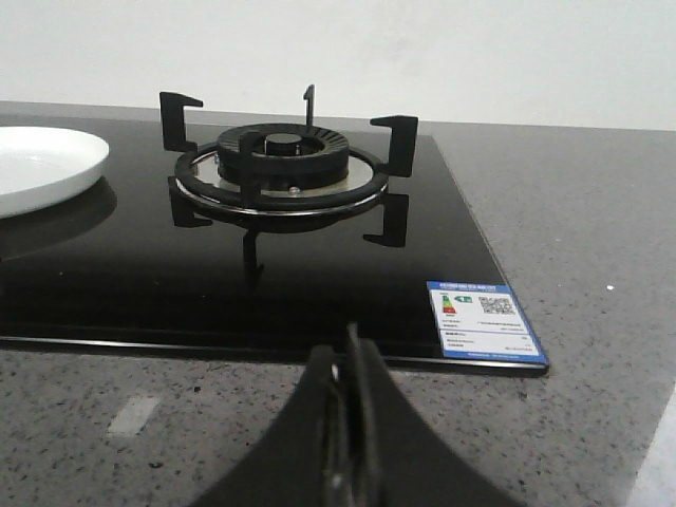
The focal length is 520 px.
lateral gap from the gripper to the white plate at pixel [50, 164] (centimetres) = left 24.5
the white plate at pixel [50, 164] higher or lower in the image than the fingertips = higher
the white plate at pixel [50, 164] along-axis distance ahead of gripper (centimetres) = 33.6
